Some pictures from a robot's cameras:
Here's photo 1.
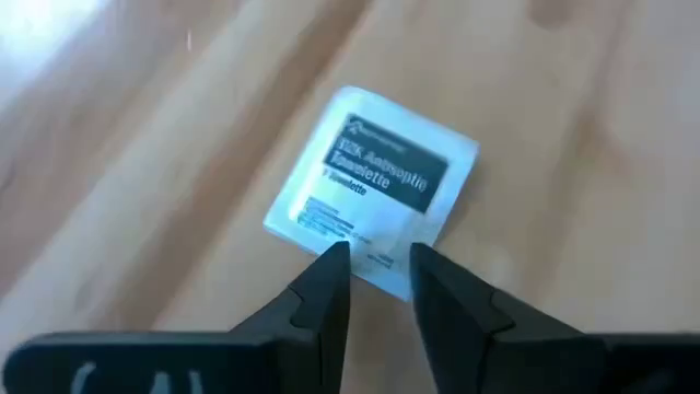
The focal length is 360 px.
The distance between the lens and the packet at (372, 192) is 11.4cm.
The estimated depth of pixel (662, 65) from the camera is 13.9cm.
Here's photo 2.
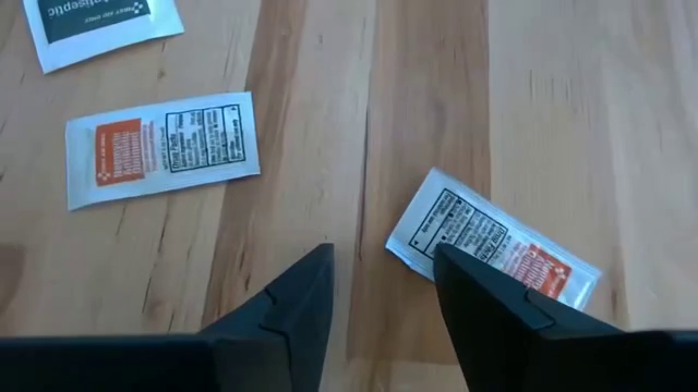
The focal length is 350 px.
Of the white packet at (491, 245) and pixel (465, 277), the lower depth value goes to pixel (465, 277).
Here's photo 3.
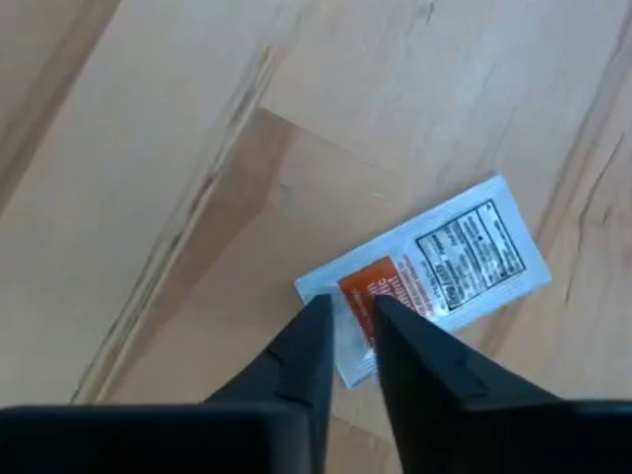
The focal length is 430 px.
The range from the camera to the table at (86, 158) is 11.0cm.
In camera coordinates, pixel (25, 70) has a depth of 10.9cm.
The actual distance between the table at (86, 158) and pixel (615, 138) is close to 14.4cm.
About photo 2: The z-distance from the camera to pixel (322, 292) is 8.4cm.
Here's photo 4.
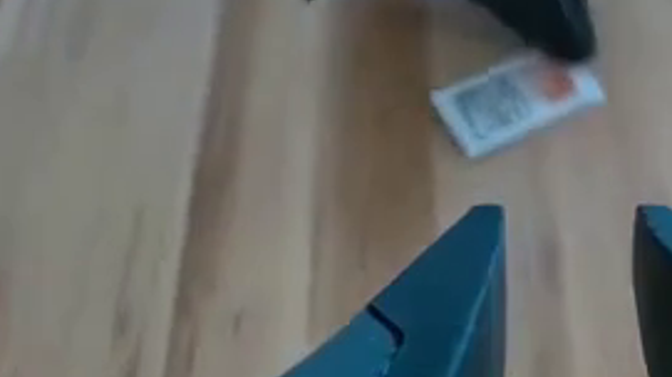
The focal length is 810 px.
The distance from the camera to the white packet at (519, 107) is 30.9cm.
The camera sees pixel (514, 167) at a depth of 29.8cm.
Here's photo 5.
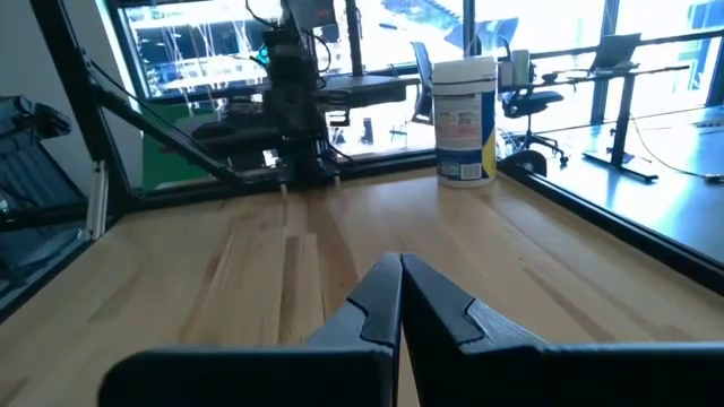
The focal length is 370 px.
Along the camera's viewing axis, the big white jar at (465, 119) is 59.4cm out.
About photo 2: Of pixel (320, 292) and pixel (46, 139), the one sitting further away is pixel (46, 139).
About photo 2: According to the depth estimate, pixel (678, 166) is 12.3cm from the camera.
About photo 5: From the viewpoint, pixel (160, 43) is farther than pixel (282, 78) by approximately 206.3cm.
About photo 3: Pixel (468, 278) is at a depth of 11.5cm.
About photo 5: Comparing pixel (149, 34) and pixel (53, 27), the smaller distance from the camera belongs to pixel (53, 27).
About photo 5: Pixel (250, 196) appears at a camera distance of 67.9cm.
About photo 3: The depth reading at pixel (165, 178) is 11.1cm.
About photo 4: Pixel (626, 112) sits 30.3cm from the camera.
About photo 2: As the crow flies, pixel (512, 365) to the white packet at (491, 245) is 5.4cm.
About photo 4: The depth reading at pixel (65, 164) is 31.7cm.
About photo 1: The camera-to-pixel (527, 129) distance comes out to 12.7cm.
